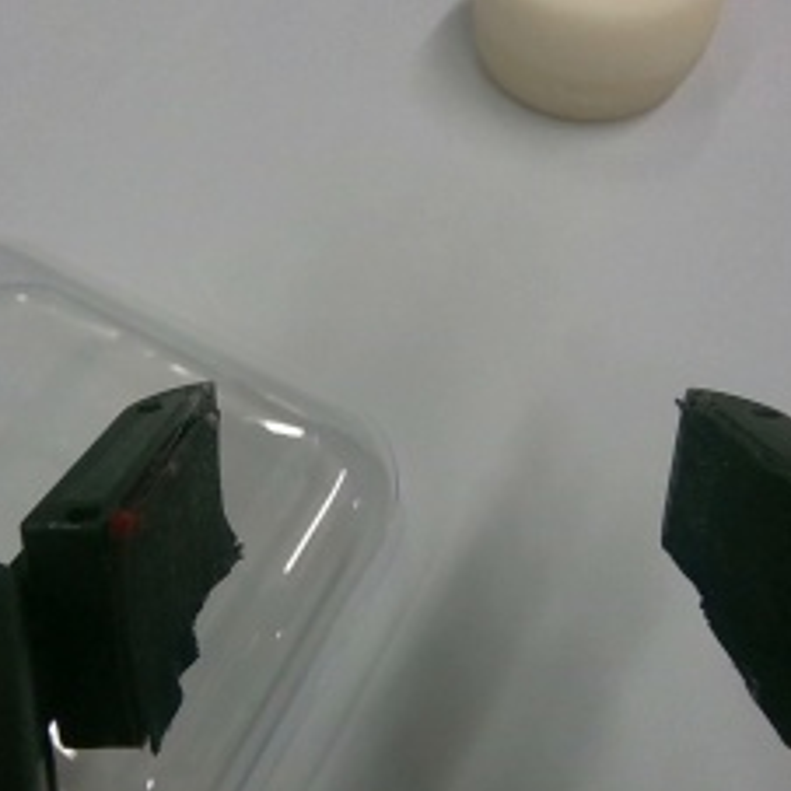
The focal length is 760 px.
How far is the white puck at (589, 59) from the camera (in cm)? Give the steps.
True span: about 5.8 cm
Opposite edges: (477, 59), (698, 59)
Span in the image = 698 - 477 = 221 px
Depth = focal length * true span / span in the image = 760 * 5.8 / 221 = 19.9 cm
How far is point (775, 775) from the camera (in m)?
0.148
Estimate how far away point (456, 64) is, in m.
0.224
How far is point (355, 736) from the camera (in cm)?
15.5
